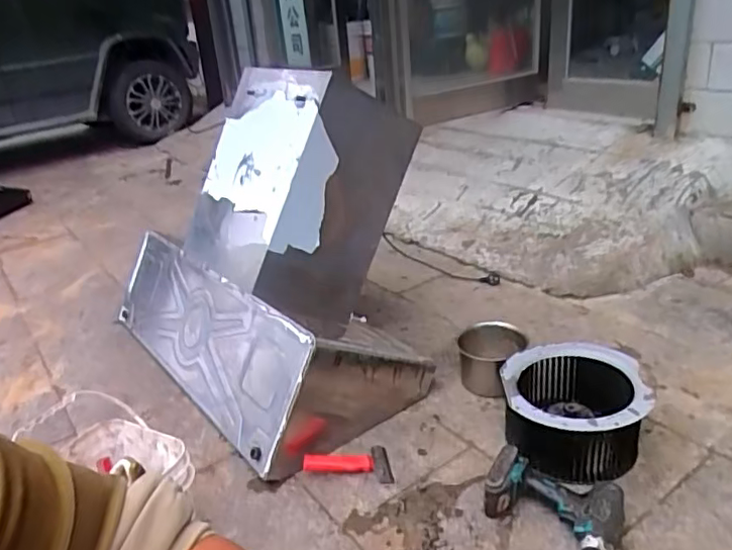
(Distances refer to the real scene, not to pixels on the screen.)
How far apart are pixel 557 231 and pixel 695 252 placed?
1.294ft

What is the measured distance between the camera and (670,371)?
1.34m

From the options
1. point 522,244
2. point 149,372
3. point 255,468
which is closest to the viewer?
point 255,468

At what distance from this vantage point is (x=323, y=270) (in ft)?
4.56

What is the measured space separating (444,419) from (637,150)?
5.077 feet

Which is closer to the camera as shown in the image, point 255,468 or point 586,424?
point 586,424

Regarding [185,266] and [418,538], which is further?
[185,266]

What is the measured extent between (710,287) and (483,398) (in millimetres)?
852

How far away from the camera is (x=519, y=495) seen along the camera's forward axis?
1.00 metres

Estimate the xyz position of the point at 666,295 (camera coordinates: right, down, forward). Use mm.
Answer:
(826, 57, 1655)

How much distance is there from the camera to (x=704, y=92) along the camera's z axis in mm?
2138

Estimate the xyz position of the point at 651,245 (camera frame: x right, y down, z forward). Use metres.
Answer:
(0.847, -0.088, 1.787)

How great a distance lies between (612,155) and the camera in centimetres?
228.3

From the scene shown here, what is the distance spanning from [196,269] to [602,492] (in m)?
1.01

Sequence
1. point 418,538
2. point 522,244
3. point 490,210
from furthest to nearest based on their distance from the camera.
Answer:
point 490,210, point 522,244, point 418,538

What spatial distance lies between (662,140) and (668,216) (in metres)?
0.49

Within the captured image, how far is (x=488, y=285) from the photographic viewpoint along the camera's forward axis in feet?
5.82

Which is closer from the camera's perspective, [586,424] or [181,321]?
[586,424]

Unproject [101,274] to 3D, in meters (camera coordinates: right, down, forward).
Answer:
(-0.974, -0.002, 2.189)

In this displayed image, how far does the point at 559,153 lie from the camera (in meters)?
2.35

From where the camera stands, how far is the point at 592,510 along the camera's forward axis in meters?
0.93

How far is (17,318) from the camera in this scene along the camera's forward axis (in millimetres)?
1902

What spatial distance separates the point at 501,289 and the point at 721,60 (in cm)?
117.0
